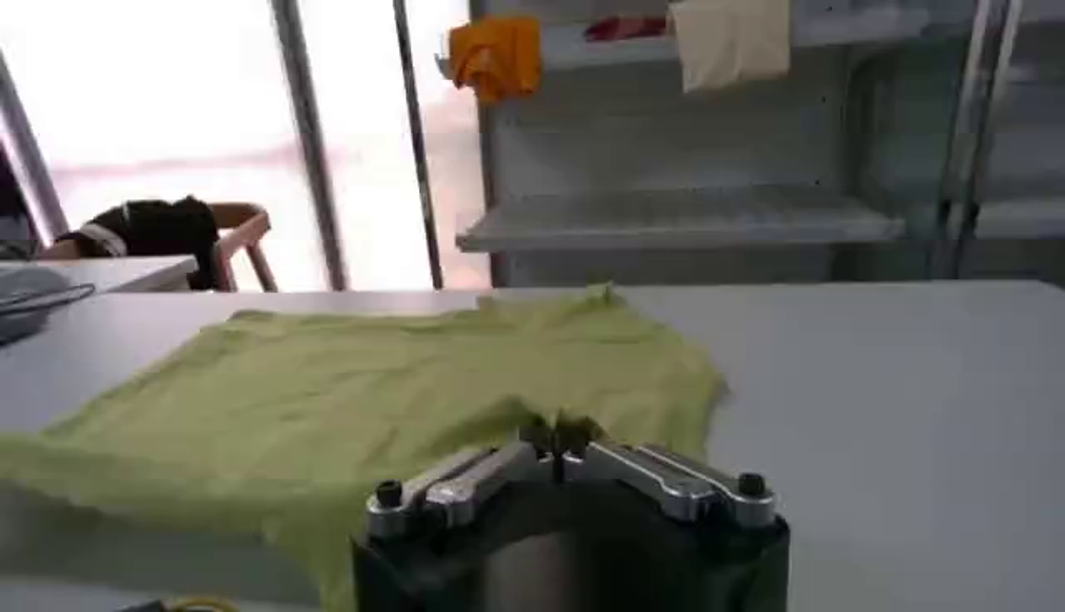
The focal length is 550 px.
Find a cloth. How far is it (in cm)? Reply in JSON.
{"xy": [493, 47], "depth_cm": 106.2}
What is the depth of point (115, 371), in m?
0.529
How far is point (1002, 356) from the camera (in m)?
0.419
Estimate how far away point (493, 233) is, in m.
1.239
